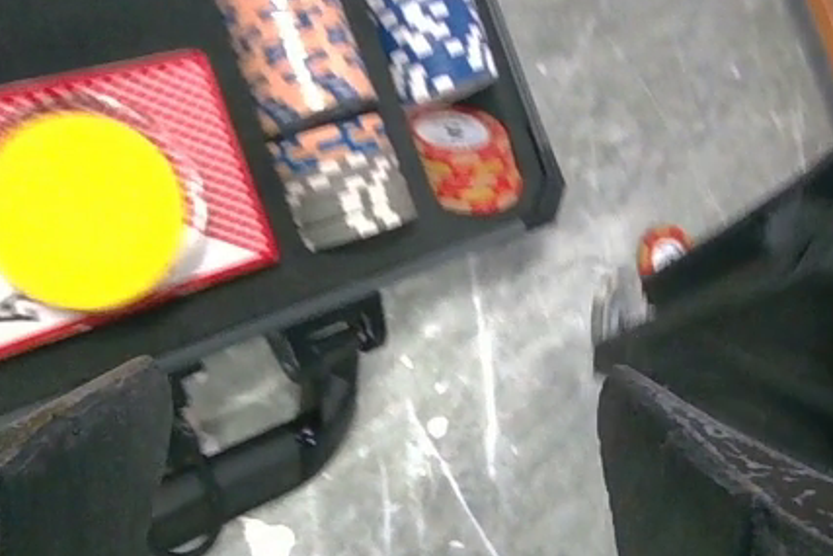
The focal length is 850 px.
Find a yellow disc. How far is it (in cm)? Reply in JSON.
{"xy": [79, 211], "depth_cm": 20.7}
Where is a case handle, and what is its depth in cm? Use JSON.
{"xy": [264, 441], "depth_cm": 27.8}
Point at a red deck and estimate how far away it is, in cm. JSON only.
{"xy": [215, 139], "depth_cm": 24.4}
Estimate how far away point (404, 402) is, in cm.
32.9
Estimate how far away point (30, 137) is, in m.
0.205
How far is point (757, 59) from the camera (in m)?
0.466
